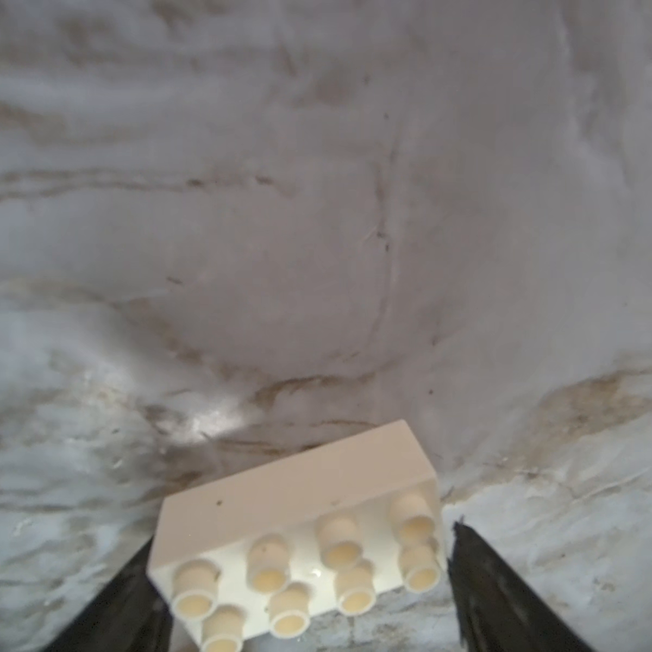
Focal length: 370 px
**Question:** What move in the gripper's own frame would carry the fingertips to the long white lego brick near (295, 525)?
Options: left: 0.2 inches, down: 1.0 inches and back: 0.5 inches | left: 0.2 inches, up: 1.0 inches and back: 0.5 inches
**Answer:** left: 0.2 inches, up: 1.0 inches and back: 0.5 inches

